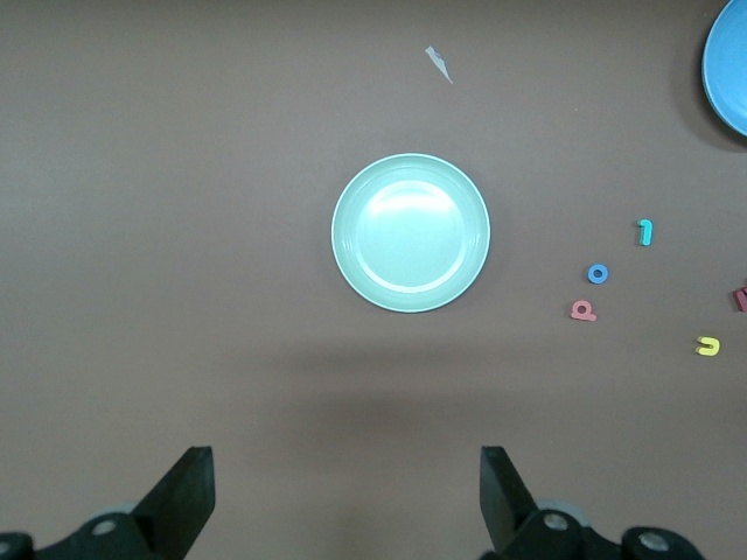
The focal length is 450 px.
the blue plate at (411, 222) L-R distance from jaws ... right by 2 in
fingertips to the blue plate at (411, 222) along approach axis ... 17 in
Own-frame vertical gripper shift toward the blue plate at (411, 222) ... up
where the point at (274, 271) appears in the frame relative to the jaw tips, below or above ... above
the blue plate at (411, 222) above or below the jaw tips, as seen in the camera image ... above
